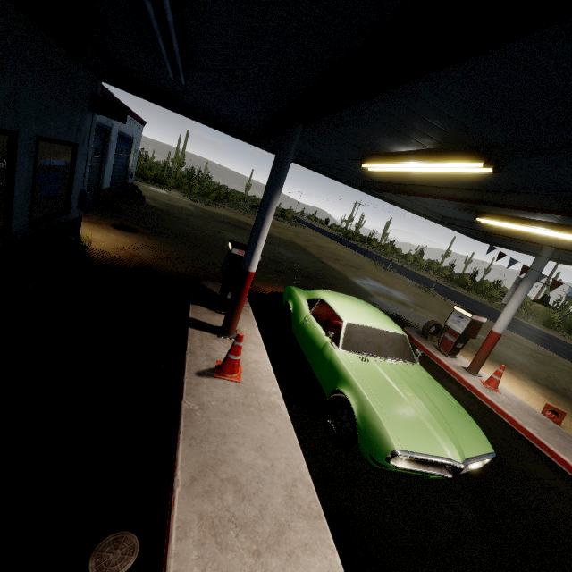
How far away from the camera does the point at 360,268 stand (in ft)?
74.8

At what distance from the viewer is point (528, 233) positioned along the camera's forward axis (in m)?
7.67

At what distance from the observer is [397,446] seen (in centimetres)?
328

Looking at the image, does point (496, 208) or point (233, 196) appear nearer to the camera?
point (496, 208)

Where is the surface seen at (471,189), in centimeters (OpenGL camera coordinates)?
(352, 183, -543)

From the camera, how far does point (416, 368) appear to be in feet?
16.8

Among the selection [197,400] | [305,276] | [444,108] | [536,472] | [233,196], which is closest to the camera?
[444,108]

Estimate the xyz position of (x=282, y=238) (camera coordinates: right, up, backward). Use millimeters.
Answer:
(-275, 4198, -25109)

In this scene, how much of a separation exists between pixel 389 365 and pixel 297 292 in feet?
8.75

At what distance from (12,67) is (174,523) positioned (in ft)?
18.9

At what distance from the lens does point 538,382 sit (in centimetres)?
986

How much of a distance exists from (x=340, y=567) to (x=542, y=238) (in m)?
8.62

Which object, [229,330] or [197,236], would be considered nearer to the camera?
[229,330]

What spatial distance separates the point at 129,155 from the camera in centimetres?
1528

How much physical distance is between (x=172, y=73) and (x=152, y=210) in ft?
41.9

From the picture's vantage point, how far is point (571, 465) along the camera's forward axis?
5512 mm

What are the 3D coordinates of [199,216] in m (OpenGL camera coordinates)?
(-6.21, 4.99, -20.59)

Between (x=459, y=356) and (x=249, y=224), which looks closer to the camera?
(x=459, y=356)

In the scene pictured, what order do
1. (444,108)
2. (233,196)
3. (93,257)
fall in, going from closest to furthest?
(444,108) < (93,257) < (233,196)

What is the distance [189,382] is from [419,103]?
435 centimetres

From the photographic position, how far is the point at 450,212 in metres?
9.02

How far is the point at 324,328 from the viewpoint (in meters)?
5.30

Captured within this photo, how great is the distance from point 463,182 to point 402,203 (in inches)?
185
